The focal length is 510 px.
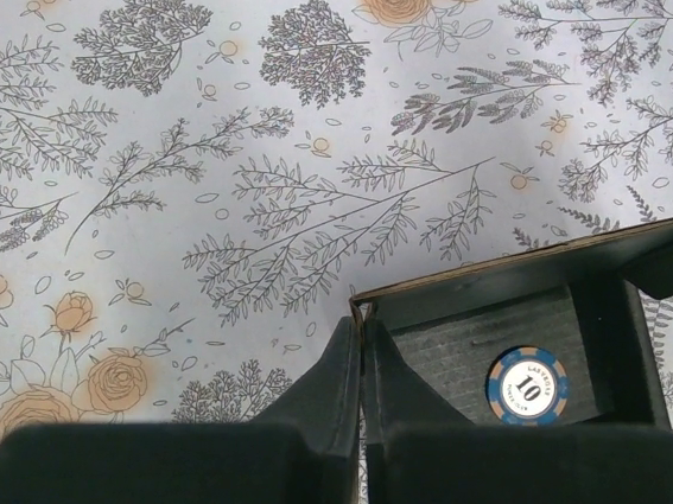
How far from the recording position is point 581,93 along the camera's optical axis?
0.280 metres

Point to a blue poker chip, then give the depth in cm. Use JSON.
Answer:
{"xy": [525, 386], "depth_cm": 23.5}

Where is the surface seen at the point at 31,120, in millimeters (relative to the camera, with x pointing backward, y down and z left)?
(-266, -65, 151)

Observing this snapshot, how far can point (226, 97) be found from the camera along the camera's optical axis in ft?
0.892

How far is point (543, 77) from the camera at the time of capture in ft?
0.922

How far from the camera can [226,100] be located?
10.70 inches

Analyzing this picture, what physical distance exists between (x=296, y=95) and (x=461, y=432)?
0.260 metres

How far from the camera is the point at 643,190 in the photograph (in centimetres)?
27.0

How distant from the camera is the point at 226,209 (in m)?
0.261

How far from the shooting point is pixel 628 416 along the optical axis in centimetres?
23.1

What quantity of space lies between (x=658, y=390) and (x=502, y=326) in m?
0.077

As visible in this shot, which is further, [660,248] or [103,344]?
[103,344]

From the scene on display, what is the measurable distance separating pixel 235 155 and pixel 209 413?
0.418 ft

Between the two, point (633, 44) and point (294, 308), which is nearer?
point (294, 308)

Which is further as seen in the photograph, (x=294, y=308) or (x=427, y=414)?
(x=294, y=308)

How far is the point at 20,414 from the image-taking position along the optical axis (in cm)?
24.0

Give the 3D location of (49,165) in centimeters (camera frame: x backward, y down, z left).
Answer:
(-26.2, -4.2, 14.1)

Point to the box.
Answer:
(534, 276)
